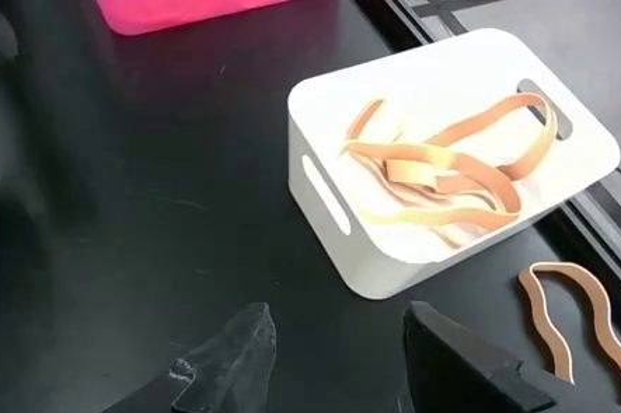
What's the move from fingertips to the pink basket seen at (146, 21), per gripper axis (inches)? Left: 5.7 inches, then up: 4.1 inches, then forward: 13.4 inches.
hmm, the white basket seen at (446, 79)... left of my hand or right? Right.
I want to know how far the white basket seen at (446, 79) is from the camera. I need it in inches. 13.5 inches.
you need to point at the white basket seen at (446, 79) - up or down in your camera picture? Up.
